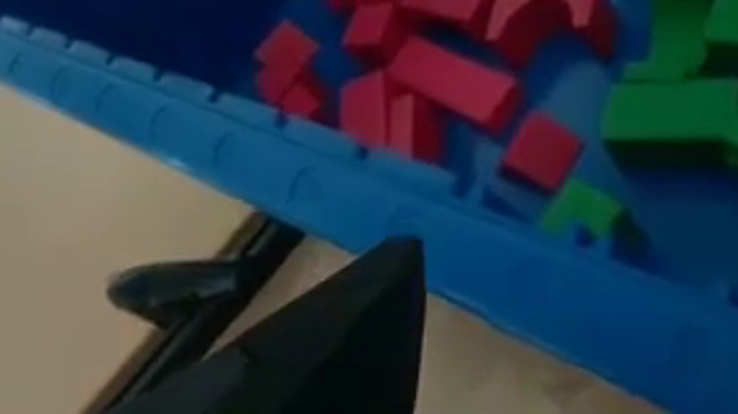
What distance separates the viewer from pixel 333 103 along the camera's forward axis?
501 mm

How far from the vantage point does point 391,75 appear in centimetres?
47.1

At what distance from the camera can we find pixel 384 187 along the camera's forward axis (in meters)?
0.179

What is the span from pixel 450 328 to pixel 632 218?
0.117 meters

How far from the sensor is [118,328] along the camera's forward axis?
23.81 inches

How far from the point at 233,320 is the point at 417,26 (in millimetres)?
208

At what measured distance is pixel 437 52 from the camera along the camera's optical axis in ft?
1.488

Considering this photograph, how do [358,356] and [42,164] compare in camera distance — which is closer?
[358,356]

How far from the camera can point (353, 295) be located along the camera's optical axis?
0.299 feet

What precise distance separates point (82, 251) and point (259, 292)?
0.219m

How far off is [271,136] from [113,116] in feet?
0.225

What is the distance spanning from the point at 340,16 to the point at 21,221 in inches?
14.91

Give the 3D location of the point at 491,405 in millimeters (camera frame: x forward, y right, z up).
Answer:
(379, 56, -89)

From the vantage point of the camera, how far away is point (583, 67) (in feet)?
1.346

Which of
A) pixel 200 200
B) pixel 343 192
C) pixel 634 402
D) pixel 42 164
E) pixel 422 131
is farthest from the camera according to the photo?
pixel 42 164

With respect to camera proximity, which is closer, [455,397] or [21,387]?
[455,397]

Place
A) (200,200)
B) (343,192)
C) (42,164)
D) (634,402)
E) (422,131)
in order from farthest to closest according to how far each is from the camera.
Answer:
(42,164) > (200,200) > (422,131) > (634,402) > (343,192)

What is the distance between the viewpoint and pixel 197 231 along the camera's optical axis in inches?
23.60

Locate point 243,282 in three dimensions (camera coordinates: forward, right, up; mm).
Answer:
(522, -71, -44)

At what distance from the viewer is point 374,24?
1.569 feet

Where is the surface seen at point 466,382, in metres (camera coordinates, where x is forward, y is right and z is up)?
(0.393, 0.046, -0.082)

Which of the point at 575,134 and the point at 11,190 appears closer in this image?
the point at 575,134

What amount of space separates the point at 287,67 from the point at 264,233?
0.102 meters
